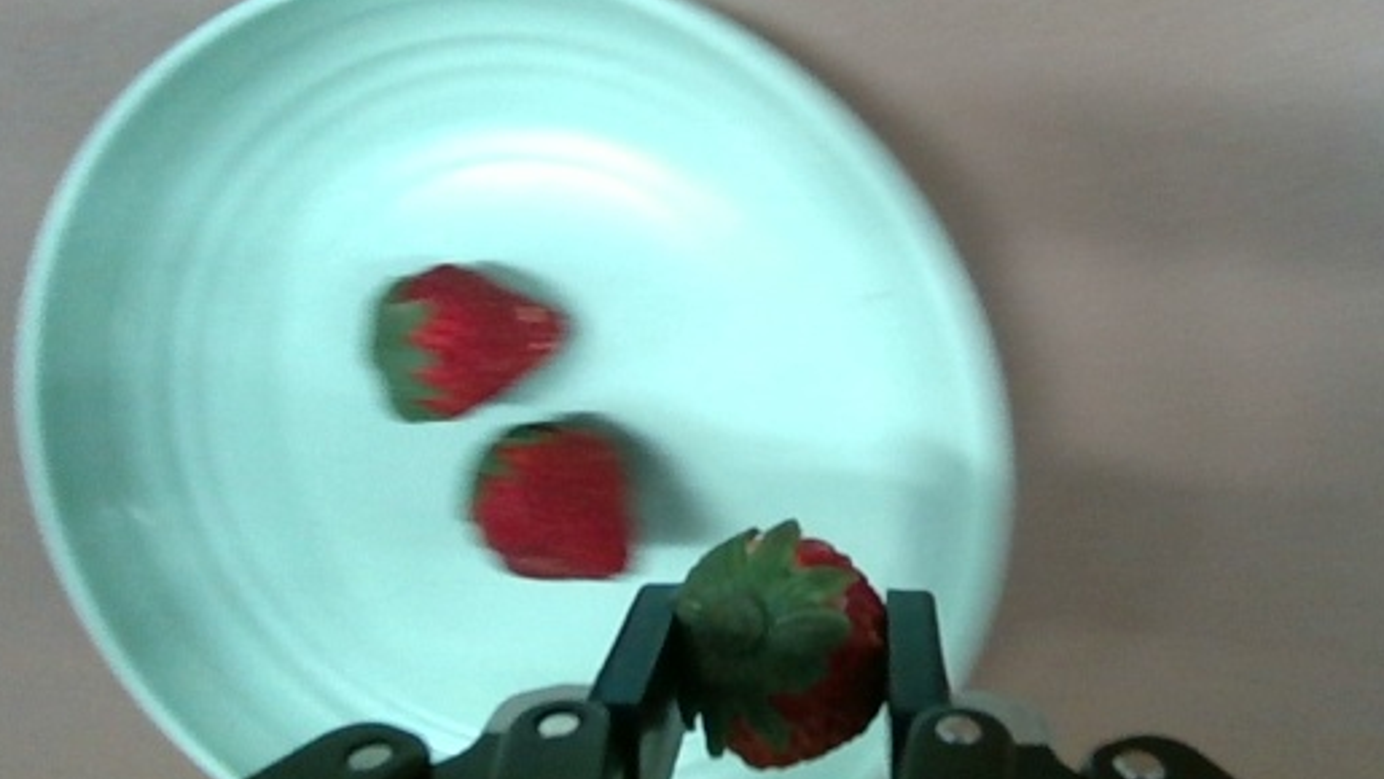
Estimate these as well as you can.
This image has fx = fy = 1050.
Could you tell me the width of the strawberry located at (777, 616)?
[A] 27 mm [B] 52 mm [C] 98 mm
[A] 27 mm
Along the viewing direction, how far away is the mint-green plate located at (278, 570)?
[A] 235 mm [B] 167 mm
[A] 235 mm
Can you estimate how far the strawberry located at (777, 616) is from the mint-green plate located at (278, 570)?
[A] 156 mm [B] 676 mm [C] 325 mm [D] 1406 mm
[A] 156 mm
